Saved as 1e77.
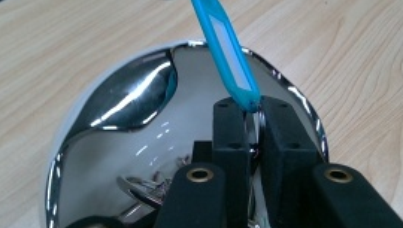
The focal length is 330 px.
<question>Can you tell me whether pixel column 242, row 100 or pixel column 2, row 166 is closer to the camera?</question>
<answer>In the comparison between pixel column 242, row 100 and pixel column 2, row 166, the closer to the camera is pixel column 242, row 100.</answer>
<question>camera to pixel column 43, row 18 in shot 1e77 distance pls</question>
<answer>Pixel column 43, row 18 in shot 1e77 has a depth from the camera of 29.8 centimeters.</answer>
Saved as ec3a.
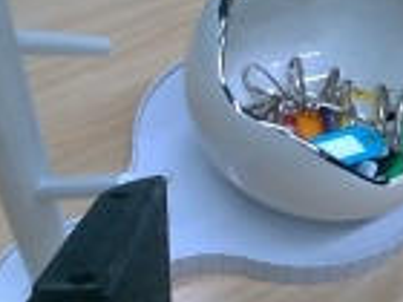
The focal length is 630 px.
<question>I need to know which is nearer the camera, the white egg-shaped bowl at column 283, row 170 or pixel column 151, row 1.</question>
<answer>Comparing the white egg-shaped bowl at column 283, row 170 with pixel column 151, row 1, the nearer to the camera is the white egg-shaped bowl at column 283, row 170.</answer>
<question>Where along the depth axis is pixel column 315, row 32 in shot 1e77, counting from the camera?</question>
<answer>The camera sees pixel column 315, row 32 in shot 1e77 at a depth of 29.2 centimeters.</answer>
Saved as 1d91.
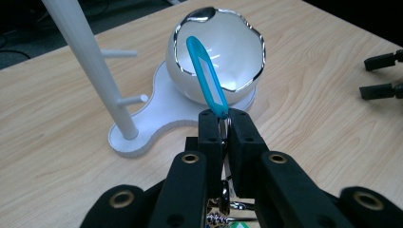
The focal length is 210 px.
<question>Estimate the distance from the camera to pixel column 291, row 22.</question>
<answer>The camera's distance to pixel column 291, row 22 comes out to 46.6 centimeters.</answer>
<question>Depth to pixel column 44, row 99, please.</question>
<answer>The range from the camera to pixel column 44, row 99 is 32.2 centimeters.</answer>
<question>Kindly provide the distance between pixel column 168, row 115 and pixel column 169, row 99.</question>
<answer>Going straight from pixel column 168, row 115 to pixel column 169, row 99 covers 3.0 centimeters.</answer>
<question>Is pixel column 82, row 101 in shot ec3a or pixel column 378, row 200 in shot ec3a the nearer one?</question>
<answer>In the comparison between pixel column 82, row 101 in shot ec3a and pixel column 378, row 200 in shot ec3a, the closer to the camera is pixel column 378, row 200 in shot ec3a.</answer>
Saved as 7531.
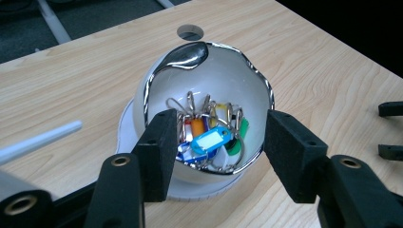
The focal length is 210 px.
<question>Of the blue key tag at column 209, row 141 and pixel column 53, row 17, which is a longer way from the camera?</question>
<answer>Given the blue key tag at column 209, row 141 and pixel column 53, row 17, the farther one from the lens is pixel column 53, row 17.</answer>
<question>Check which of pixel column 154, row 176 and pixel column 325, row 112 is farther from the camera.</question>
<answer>Between pixel column 154, row 176 and pixel column 325, row 112, the object deeper in the scene is pixel column 325, row 112.</answer>
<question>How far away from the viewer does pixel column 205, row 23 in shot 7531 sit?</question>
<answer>Pixel column 205, row 23 in shot 7531 lies at roughly 40.0 centimeters from the camera.</answer>
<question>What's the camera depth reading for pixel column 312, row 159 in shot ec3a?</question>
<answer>The camera sees pixel column 312, row 159 in shot ec3a at a depth of 23.9 centimeters.</answer>
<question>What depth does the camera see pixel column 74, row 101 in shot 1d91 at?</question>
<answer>Seen from the camera, pixel column 74, row 101 in shot 1d91 lies at a depth of 32.1 centimeters.</answer>
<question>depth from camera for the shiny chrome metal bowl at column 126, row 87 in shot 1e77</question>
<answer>Along the camera's viewing axis, the shiny chrome metal bowl at column 126, row 87 in shot 1e77 is 12.9 centimeters out.</answer>
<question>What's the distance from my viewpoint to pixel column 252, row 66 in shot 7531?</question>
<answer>The estimated depth of pixel column 252, row 66 in shot 7531 from the camera is 21.2 centimeters.</answer>
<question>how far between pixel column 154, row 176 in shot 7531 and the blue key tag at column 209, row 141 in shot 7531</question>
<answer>The straight-line distance between pixel column 154, row 176 in shot 7531 and the blue key tag at column 209, row 141 in shot 7531 is 14.4 centimeters.</answer>
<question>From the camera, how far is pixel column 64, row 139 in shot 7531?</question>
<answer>Pixel column 64, row 139 in shot 7531 appears at a camera distance of 24.2 centimeters.</answer>
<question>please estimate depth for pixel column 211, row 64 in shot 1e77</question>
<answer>Pixel column 211, row 64 in shot 1e77 lies at roughly 16.0 centimeters from the camera.</answer>
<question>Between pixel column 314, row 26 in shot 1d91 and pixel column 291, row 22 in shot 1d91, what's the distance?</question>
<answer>The real-world distance between pixel column 314, row 26 in shot 1d91 and pixel column 291, row 22 in shot 1d91 is approximately 5.0 centimeters.</answer>
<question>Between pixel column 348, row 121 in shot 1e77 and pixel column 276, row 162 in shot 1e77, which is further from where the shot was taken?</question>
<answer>Of pixel column 276, row 162 in shot 1e77 and pixel column 348, row 121 in shot 1e77, the one with the larger depth is pixel column 348, row 121 in shot 1e77.</answer>
